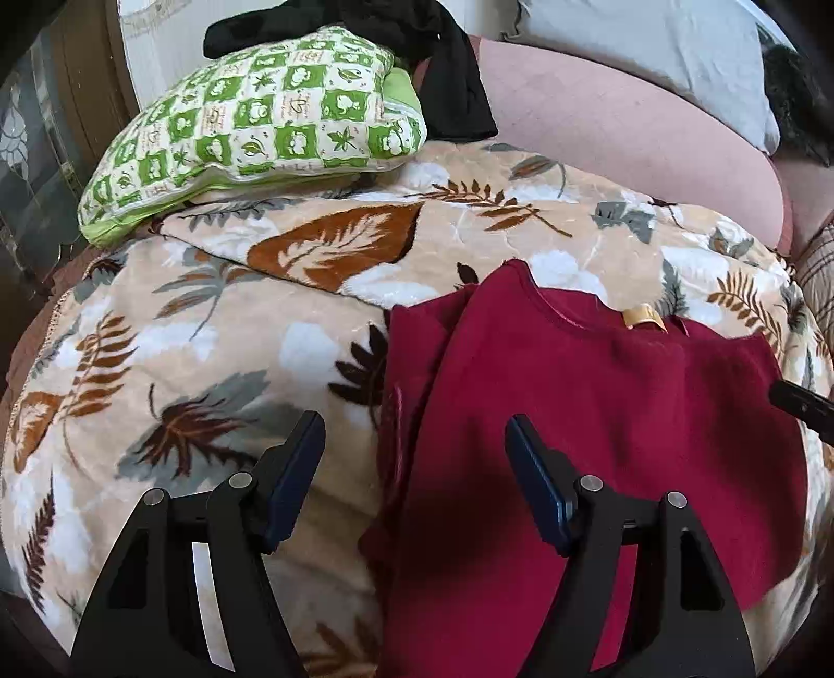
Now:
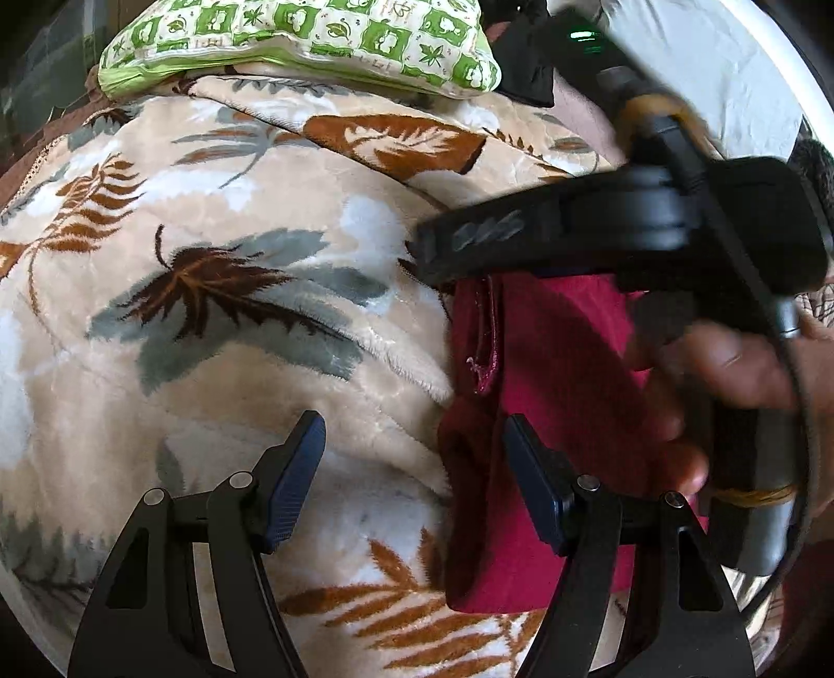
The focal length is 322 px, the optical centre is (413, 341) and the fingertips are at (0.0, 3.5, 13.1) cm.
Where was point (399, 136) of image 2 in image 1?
[334, 238]
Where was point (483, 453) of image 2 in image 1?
[390, 559]
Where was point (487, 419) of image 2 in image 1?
[390, 534]
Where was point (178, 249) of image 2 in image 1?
[164, 407]
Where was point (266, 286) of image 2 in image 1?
[223, 433]
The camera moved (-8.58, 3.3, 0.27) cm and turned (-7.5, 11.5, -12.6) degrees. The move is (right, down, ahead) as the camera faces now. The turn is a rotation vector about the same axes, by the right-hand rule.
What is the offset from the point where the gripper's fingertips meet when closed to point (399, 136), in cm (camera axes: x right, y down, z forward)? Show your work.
Same point in image 1: (334, 238)
Lens distortion: significant, but it mostly cancels in the depth
With the camera's turn undone = (334, 238) rotated by (7.5, -11.5, 12.6) degrees = (288, 156)
Shift in x = 288 - 399 = -111 px
Pixels from centre = 288 - 413 = -125 px
Depth = (focal length * move right - pixels from centre * move ahead) / shift = (322 * (-8.58) - (-125) * 0.27) / (-111) = (-2762.76 - (-33.75)) / (-111) = -2729.01 / (-111) = 24.6 cm
Right of the camera ~ -1.3 cm
Down from the camera ~ -18.3 cm
From the fingertips = (right, down, depth) - fingertips = (-1.3, -18.3, 24.6) - (0.0, 3.5, 13.1) = (-1.3, -21.8, 11.5) cm
Would closing now pinch that exact spot? no
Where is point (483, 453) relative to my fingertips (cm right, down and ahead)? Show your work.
Same point in image 1: (390, 559)
Lens distortion: too large to triangulate
Depth ~ 12.4 cm
Right of the camera ~ 2.9 cm
Down from the camera ~ 4.6 cm
From the fingertips = (right, down, depth) - fingertips = (2.9, 4.6, 12.4) - (0.0, 3.5, 13.1) = (2.9, 1.1, -0.7) cm
Would closing now pinch that exact spot? maybe
